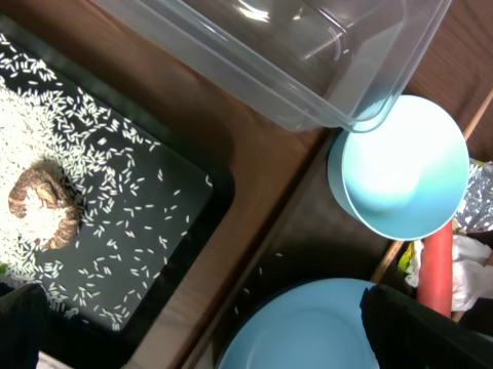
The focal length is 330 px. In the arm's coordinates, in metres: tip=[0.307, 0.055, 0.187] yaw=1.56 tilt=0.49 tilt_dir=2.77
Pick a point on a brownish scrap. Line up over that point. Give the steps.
Brownish scrap: pixel (40, 205)
Spot straight below the gripper: (163, 224)
Gap right in the picture ≈ -0.092 m
Gap up in the picture ≈ 0.018 m
Picture right, in the arm's axes = (cos(yaw), sin(yaw)) = (cos(1.56), sin(1.56)) = (0.011, 1.000)
Picture up, in the arm's axes = (-sin(yaw), cos(yaw)) = (-1.000, 0.011)
Move = gap right × picture right + gap up × picture up = -0.092 × (0.011, 1.000) + 0.018 × (-1.000, 0.011) = (-0.019, -0.092) m
Goal = tip + move = (0.307, 0.055) + (-0.019, -0.092) = (0.288, -0.037) m
Length of the move = √((-0.019)² + (-0.092)²) = 0.094 m
Lined up already (within 0.02 m)? 0.094 ≥ 0.02, so no
